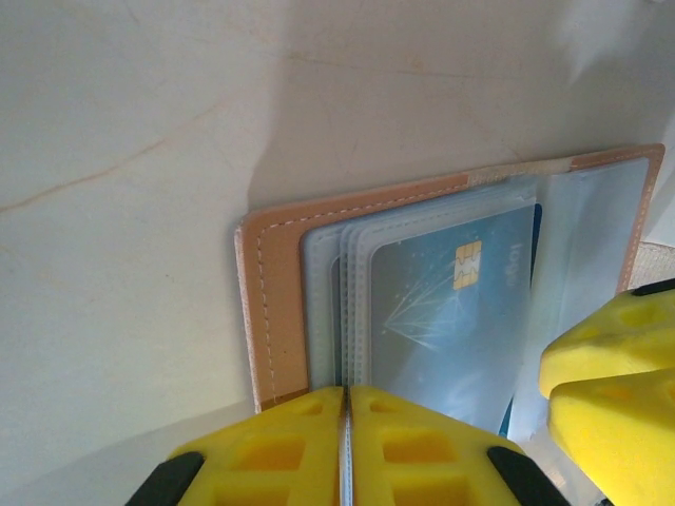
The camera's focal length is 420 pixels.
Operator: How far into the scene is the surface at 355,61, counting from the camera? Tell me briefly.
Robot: Estimated at 3.0 inches.
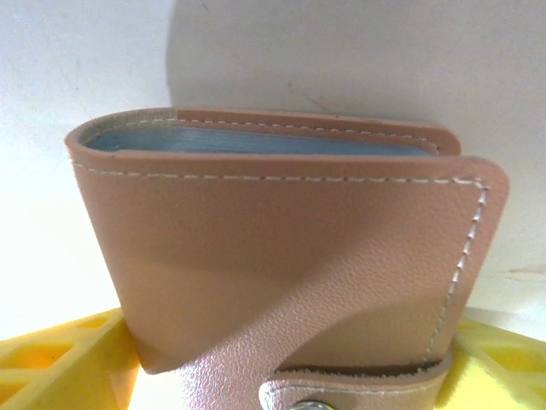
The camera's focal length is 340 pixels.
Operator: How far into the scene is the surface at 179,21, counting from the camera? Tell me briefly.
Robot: Estimated at 2.6 inches.
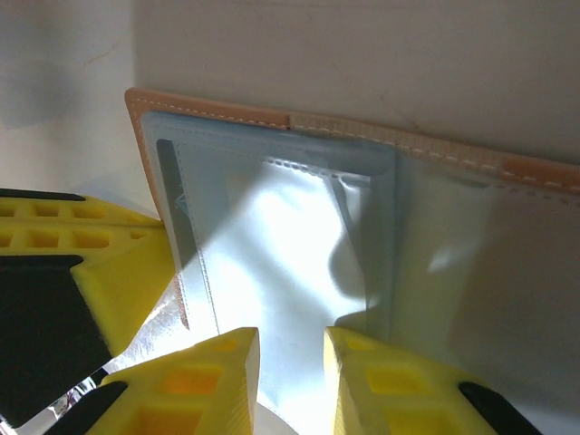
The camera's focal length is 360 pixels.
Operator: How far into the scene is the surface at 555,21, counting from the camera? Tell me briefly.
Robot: Estimated at 1.9 inches.
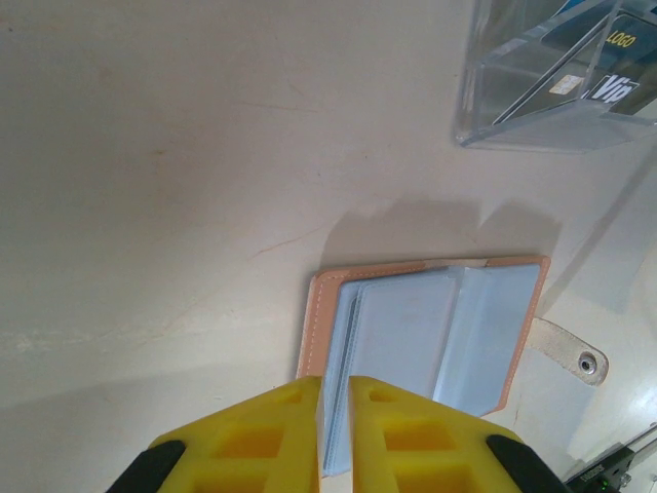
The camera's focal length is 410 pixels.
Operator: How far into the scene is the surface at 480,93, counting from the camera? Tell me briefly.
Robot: Estimated at 6.5 inches.
